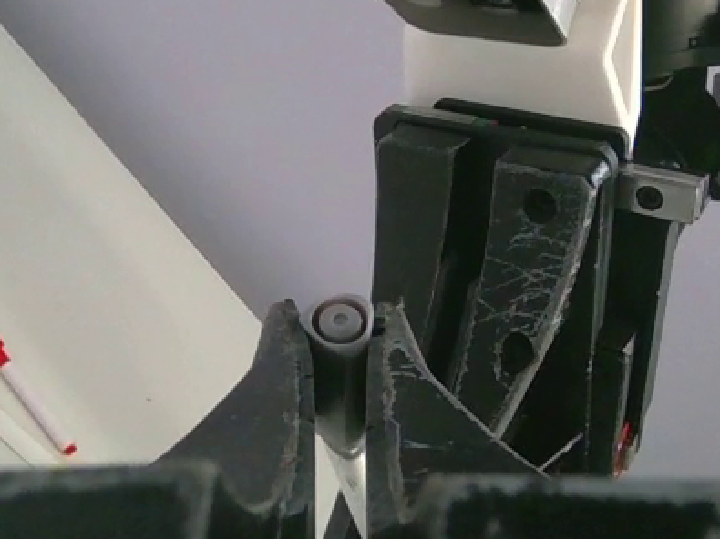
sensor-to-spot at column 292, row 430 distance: 3.5 inches
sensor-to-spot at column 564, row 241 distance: 7.1 inches
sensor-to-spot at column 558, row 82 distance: 7.3 inches
